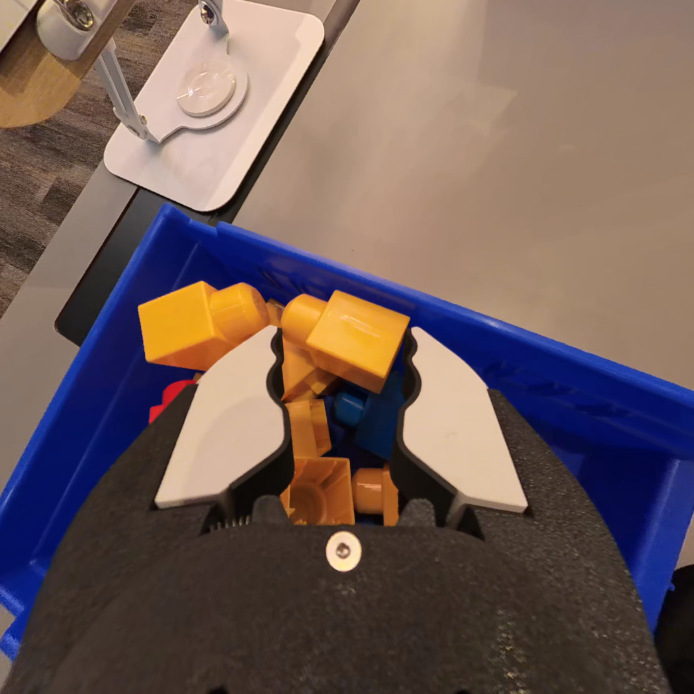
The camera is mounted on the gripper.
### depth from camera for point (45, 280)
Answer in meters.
0.292

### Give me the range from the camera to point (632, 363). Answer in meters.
0.193

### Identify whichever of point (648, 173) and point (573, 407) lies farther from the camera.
point (648, 173)

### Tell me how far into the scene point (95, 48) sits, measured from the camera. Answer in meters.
0.151

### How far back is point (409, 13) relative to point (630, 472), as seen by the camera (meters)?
0.116

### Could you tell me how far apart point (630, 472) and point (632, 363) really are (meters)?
0.078

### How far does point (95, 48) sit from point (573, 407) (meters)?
0.306

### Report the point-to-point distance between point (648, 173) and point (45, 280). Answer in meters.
0.531

